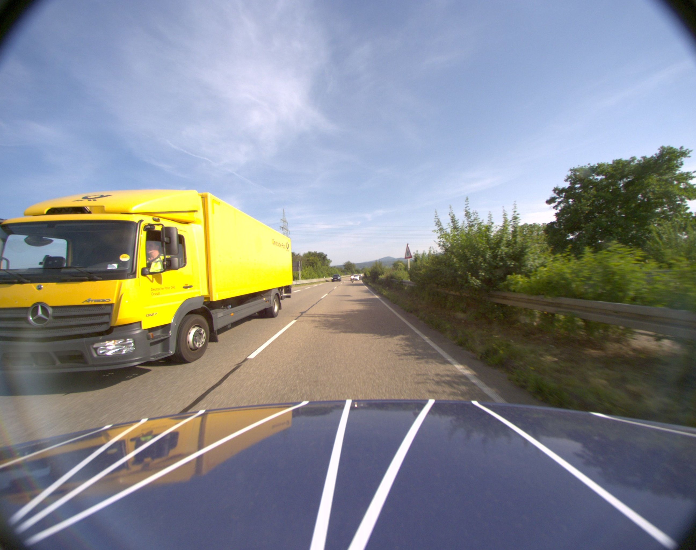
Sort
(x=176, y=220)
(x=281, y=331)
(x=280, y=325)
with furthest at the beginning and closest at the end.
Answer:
(x=280, y=325) → (x=281, y=331) → (x=176, y=220)

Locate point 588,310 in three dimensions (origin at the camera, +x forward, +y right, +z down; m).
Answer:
(3.58, 3.51, 0.48)

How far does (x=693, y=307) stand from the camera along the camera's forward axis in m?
2.63

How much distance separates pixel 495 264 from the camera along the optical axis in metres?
5.56

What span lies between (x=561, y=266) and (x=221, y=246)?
7.17m

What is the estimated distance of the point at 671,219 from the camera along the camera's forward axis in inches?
1034

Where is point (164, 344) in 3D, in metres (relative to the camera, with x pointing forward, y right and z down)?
(4.05, -3.07, 1.10)

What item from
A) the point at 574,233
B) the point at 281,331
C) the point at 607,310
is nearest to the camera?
the point at 607,310

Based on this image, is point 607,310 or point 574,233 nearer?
point 607,310

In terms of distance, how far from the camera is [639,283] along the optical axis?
3231mm

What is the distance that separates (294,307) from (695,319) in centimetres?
1246

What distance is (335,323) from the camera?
8.50 meters

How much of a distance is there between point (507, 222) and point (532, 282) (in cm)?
153

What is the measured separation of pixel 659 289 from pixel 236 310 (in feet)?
29.4

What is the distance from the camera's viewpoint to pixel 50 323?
340cm

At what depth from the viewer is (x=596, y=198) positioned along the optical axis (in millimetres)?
27572

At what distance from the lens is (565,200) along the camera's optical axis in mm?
29792

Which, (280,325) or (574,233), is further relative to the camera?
(574,233)

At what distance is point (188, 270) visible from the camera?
4.59 metres

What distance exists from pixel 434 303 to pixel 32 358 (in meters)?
9.48

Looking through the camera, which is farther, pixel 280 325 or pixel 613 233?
pixel 613 233

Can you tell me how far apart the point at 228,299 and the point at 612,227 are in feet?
129

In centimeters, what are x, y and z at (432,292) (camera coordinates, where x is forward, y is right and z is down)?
(998, 342, 60)
